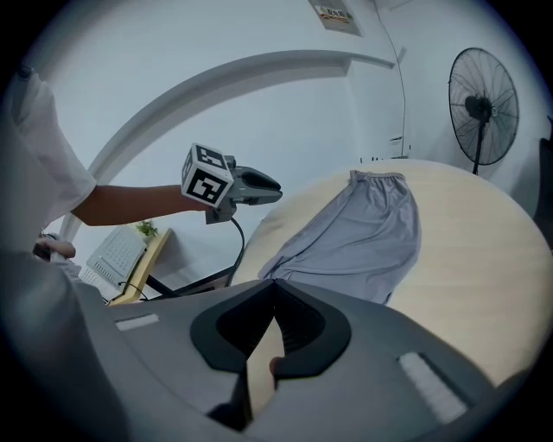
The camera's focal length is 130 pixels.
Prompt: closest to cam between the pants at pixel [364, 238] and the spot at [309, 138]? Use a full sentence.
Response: When the pants at pixel [364, 238] and the spot at [309, 138] are compared by distance to the camera, the closer is the pants at pixel [364, 238].

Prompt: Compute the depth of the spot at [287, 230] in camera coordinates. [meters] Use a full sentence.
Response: The range from the camera to the spot at [287, 230] is 0.365m.

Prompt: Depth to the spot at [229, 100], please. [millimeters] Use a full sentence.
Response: In camera coordinates, the spot at [229, 100] has a depth of 606mm.

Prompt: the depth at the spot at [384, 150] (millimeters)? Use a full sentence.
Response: The camera sees the spot at [384, 150] at a depth of 980mm.

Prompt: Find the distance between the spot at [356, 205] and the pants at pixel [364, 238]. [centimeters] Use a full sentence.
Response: Taking depth into account, the spot at [356, 205] and the pants at pixel [364, 238] are 12.2cm apart.

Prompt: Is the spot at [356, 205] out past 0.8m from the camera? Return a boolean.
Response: false

